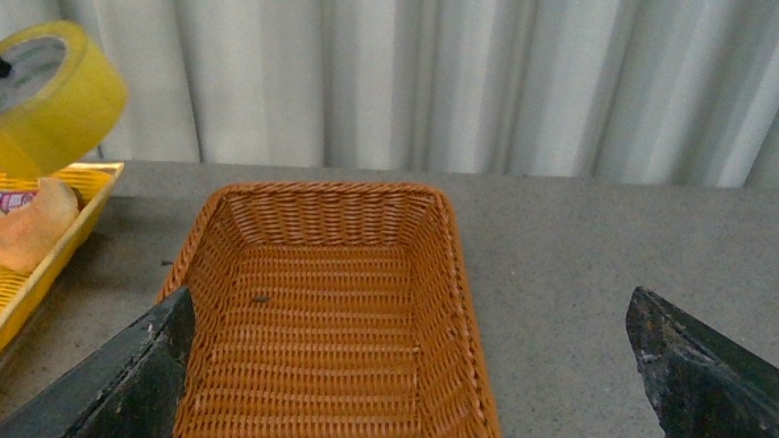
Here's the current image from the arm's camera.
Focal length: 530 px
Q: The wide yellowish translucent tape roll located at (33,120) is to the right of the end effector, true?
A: nope
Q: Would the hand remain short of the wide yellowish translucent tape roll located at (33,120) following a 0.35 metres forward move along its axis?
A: nope
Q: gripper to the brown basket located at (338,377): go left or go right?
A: left
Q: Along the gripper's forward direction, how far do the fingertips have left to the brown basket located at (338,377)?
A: ~203 millimetres
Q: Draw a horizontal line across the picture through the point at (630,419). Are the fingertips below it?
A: nope
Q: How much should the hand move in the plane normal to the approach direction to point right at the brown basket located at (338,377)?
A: left by 24 millimetres; down by 268 millimetres
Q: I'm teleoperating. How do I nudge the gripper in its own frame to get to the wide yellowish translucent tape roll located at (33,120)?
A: left by 198 millimetres; down by 51 millimetres; forward by 205 millimetres
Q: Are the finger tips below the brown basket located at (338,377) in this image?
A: nope
